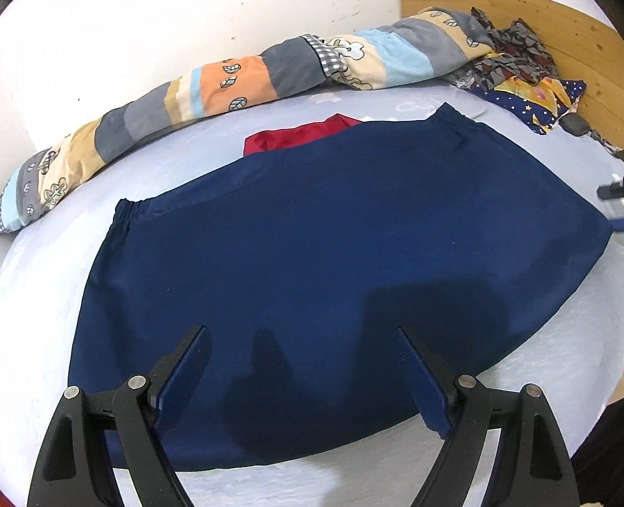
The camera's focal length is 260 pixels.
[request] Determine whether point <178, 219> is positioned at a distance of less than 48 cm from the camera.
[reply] yes
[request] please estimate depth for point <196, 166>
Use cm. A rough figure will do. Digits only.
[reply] 37
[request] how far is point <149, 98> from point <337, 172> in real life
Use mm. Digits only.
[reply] 576
